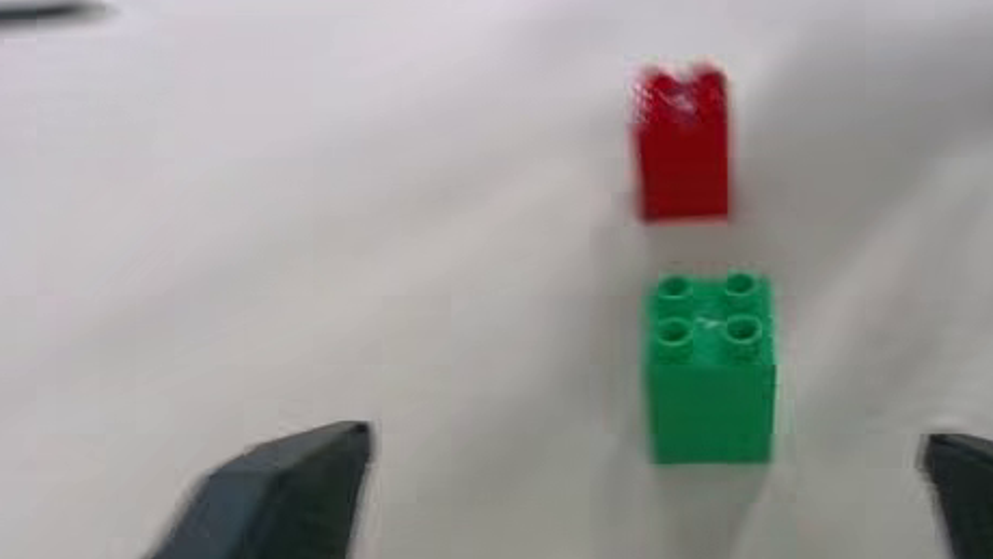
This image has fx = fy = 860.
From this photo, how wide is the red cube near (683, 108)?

about 2.8cm

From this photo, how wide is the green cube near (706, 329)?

about 3.0cm

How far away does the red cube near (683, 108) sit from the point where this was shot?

about 27.1cm

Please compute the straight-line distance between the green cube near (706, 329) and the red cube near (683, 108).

about 9.9cm

